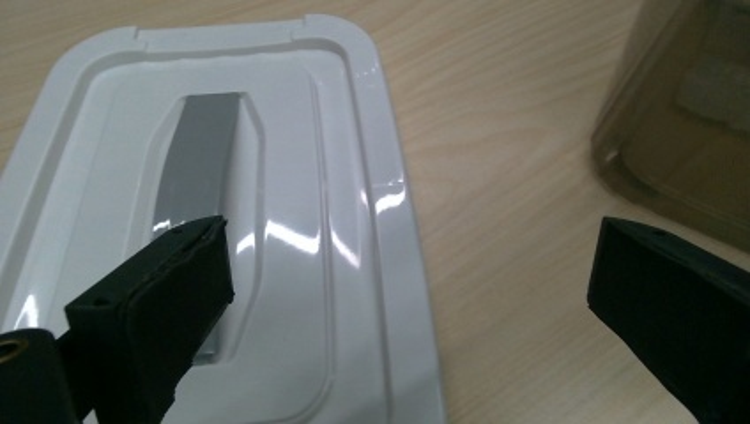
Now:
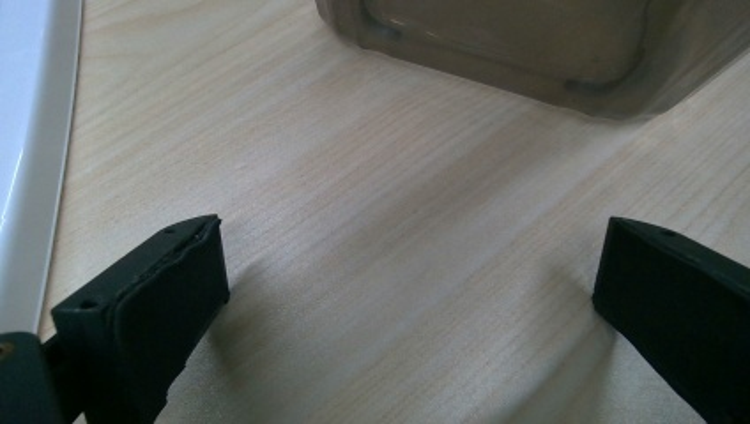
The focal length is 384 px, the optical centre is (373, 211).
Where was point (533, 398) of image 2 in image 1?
out of view
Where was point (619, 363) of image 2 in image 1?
out of view
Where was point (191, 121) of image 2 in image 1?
[507, 246]
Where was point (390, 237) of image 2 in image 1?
hidden
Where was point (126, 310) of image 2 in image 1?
on the gripper
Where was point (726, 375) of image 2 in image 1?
on the gripper
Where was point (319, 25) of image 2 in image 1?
[586, 172]
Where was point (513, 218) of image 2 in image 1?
out of view
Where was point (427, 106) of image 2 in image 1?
hidden
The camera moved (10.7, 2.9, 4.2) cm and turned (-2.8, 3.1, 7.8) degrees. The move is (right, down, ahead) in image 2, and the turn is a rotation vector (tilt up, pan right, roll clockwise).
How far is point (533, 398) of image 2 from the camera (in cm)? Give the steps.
Match in image 1: out of view, so can't triangulate
Estimated depth ≈ 8.7 cm
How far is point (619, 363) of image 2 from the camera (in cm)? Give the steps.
Match in image 1: out of view, so can't triangulate
Estimated depth ≈ 9.0 cm
